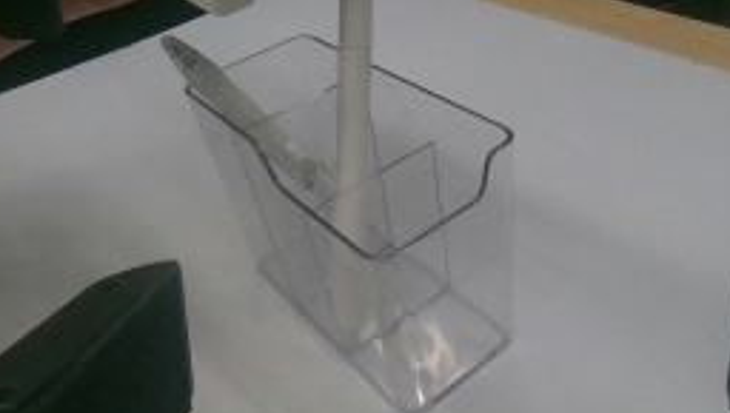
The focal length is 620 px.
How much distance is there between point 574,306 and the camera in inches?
10.52

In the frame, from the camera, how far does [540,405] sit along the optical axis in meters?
0.232

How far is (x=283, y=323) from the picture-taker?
28.6 centimetres

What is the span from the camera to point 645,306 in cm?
26.1

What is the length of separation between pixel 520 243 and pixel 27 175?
12.90 inches

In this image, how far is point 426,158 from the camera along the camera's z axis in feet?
0.772

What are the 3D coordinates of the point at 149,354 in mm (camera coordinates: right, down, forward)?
(-26, 18, 75)

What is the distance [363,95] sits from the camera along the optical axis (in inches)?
9.64

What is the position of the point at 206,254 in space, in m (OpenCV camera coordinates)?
(-0.084, 0.026, 0.333)

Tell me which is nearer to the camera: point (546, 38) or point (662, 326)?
point (662, 326)

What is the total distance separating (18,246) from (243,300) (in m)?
0.155

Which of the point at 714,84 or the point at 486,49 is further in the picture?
the point at 486,49

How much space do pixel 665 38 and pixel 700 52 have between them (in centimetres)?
3.2

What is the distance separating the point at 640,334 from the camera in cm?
25.0

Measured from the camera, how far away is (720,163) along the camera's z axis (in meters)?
0.327

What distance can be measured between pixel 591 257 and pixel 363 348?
12.6 centimetres

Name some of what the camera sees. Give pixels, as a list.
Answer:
- clear divided holder (417, 260)

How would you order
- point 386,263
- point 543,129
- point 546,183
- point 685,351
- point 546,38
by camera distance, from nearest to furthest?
point 386,263 < point 685,351 < point 546,183 < point 543,129 < point 546,38
